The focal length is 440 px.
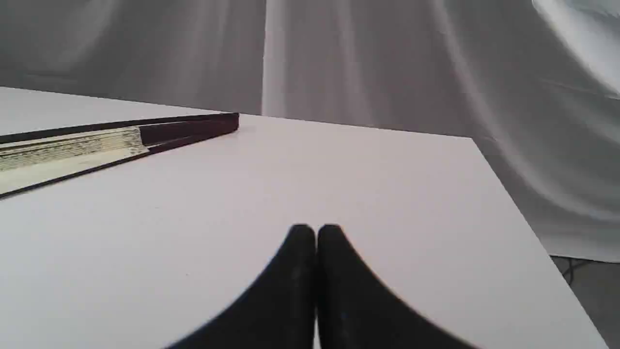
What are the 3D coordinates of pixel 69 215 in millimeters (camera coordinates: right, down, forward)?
(-240, 63, 434)

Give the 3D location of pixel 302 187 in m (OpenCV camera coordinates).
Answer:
(-0.014, 0.043, 0.523)

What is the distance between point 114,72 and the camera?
4.698 feet

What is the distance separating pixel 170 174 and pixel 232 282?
0.19 metres

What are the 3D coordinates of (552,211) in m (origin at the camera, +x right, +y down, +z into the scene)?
(0.841, 0.213, 1.564)

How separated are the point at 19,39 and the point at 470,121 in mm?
1469

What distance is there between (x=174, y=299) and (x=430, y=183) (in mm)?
340

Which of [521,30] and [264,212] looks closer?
[264,212]

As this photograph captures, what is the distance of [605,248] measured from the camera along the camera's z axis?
1.63 meters

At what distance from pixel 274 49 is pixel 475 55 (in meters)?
0.60

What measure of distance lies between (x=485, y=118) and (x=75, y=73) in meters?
1.33

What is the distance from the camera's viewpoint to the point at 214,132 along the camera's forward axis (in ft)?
2.02

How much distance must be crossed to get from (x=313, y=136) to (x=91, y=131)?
0.957 ft

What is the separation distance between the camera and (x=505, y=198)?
1.792 feet

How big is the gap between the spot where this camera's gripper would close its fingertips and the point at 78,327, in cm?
28.6

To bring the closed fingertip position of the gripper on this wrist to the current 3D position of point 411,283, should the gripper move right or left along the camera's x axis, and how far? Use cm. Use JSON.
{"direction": "right", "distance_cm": 8.8}

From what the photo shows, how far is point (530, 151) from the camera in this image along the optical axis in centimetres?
145.9

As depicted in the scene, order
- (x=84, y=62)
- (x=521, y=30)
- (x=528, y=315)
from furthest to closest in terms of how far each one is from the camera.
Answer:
(x=84, y=62) → (x=521, y=30) → (x=528, y=315)

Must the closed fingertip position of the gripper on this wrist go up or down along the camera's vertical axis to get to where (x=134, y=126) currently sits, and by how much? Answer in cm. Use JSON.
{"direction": "up", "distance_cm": 6.1}

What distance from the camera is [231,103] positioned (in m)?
1.42

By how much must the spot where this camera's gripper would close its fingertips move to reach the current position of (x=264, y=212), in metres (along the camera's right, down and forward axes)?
(-0.053, 0.036, 0.350)

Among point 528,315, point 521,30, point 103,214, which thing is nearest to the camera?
point 528,315

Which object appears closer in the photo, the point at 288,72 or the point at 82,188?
the point at 82,188

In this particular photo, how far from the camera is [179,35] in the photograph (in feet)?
4.45

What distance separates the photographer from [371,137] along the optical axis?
26.30 inches

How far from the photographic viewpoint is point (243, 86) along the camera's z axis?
1.40 meters
